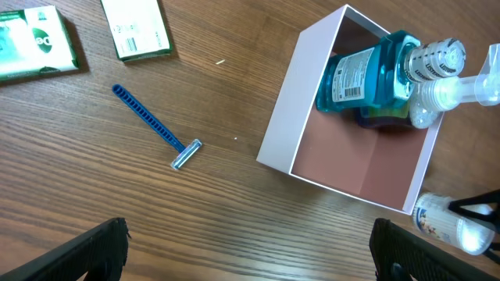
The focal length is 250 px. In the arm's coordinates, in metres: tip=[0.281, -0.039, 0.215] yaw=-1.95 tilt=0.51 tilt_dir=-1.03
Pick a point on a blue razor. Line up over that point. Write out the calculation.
Blue razor: pixel (186, 151)
Going straight down, the gripper lands at: (189, 159)
Offset right in the image ≈ -0.004 m
Offset up in the image ≈ 0.009 m
Image right, in the arm's axes = (cos(yaw), sin(yaw)) = (cos(-1.95), sin(-1.95)) = (-0.370, -0.929)
Image up, in the arm's axes = (-sin(yaw), cos(yaw)) = (0.929, -0.370)
Move = offset right × image right + offset up × image up = -0.004 × (-0.370, -0.929) + 0.009 × (0.929, -0.370) = (0.010, 0.000) m
Target = tip + move = (0.281, -0.039) + (0.010, 0.000) = (0.291, -0.039) m
Length of the move = √(0.010² + 0.000²) = 0.010 m
Already lined up (within 0.02 m)? 0.010 < 0.02, so yes
